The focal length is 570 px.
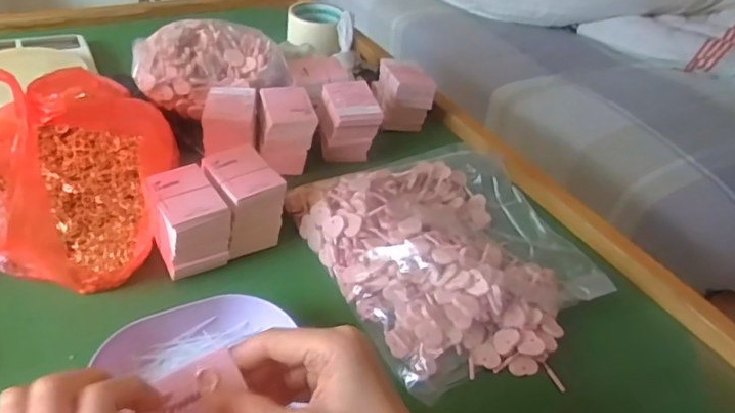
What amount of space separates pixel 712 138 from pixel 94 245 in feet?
4.045

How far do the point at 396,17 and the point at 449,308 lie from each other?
1070 millimetres

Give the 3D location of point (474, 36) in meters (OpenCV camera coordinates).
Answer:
(0.232, -0.376, 1.268)

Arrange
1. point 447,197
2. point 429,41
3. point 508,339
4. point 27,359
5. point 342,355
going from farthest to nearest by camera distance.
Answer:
point 429,41
point 447,197
point 508,339
point 27,359
point 342,355

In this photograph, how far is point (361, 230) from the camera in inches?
19.12

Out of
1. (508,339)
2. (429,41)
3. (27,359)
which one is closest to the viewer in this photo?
(27,359)

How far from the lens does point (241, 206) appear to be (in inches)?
17.91

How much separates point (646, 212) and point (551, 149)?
0.693ft

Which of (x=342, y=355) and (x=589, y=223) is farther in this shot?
(x=589, y=223)

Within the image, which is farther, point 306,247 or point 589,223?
point 589,223

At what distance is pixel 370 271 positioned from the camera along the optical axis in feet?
1.528

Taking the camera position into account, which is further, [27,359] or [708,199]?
[708,199]

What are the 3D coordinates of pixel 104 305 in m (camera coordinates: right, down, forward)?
(-0.204, 0.077, 0.429)

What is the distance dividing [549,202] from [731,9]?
1.006m

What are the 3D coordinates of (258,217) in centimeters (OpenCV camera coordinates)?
(-9.3, 0.9, 47.7)

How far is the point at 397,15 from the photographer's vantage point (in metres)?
1.370

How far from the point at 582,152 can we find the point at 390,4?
58.5 centimetres

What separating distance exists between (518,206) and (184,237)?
303 millimetres

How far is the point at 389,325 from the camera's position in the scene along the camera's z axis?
0.454m

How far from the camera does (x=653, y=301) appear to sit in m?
0.520

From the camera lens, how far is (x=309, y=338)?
0.939 feet

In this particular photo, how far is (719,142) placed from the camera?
4.060 feet

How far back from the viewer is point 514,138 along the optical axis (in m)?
1.233
